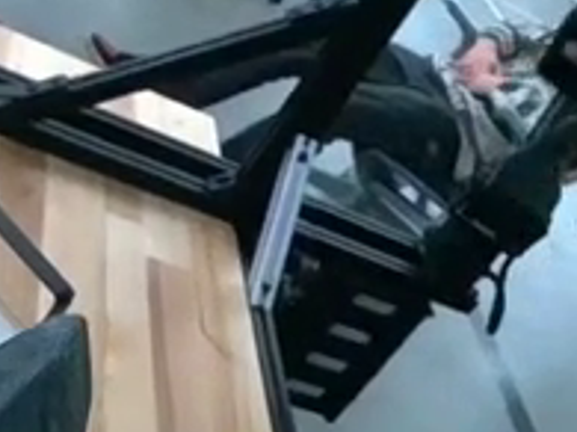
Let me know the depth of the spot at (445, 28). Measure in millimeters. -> Depth: 3121 mm.
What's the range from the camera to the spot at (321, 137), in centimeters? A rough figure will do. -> The depth is 87 cm.
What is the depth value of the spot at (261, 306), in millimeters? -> Its depth is about 823 mm.
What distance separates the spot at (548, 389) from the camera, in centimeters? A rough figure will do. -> Close to 308 cm.
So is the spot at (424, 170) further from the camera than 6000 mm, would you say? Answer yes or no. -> No
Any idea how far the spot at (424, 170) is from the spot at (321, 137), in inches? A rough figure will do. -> About 69 in apart.
